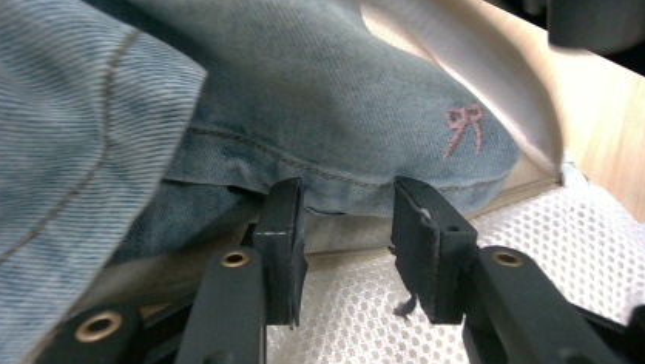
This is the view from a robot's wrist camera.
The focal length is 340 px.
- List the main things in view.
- denim garment, embroidered bow, gripper jaws, white mesh material, wooden surface
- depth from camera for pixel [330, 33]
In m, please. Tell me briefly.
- Depth: 0.104 m.
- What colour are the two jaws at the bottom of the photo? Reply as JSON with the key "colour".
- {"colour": "black"}
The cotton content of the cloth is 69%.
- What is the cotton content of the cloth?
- 69%
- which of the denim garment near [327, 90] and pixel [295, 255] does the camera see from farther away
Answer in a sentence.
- It would be the denim garment near [327, 90].
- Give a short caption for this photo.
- Gripper reaching for blue denim
